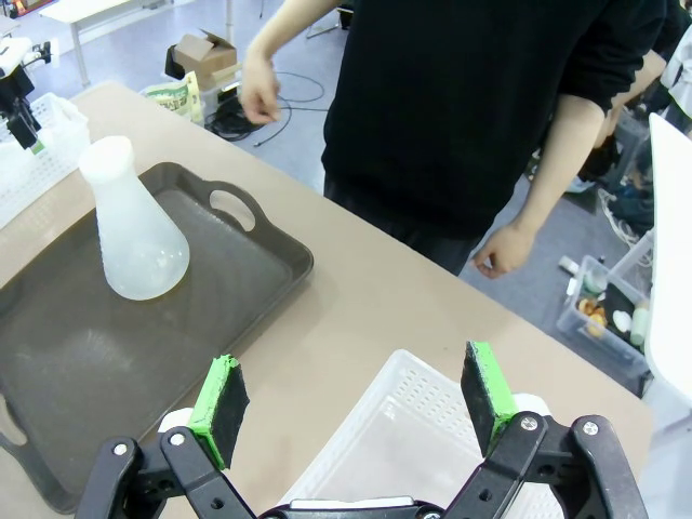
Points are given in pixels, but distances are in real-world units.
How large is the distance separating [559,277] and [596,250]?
0.37m

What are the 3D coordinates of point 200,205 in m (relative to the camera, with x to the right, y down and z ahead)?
(-0.192, -0.083, 0.489)

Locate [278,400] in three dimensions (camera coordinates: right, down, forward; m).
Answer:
(-0.065, 0.127, 0.360)

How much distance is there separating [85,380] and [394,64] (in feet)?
1.68

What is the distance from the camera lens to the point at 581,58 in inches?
14.77

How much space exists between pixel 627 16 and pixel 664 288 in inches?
17.23

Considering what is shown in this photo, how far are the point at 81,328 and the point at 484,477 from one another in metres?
0.44

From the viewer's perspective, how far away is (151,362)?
1.184 feet

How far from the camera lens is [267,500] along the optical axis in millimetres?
302

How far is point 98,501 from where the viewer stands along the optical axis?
0.07 meters

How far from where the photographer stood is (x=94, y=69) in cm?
238.6

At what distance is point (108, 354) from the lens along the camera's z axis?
35.8cm

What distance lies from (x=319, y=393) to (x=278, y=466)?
8.3cm

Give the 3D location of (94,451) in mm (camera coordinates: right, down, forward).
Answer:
(-245, 178, 297)

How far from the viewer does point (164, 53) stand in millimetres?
2557

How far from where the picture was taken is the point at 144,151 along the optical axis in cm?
55.2

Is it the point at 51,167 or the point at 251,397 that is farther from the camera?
the point at 51,167

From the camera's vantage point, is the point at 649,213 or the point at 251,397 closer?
the point at 251,397

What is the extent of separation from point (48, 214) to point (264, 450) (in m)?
0.46

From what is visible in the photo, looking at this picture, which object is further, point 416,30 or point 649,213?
point 649,213

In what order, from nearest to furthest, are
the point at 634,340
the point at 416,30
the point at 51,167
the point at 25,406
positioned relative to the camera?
the point at 25,406 < the point at 416,30 < the point at 51,167 < the point at 634,340

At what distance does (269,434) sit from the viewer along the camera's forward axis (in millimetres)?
339

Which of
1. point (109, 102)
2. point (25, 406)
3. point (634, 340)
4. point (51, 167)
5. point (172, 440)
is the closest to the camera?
point (172, 440)
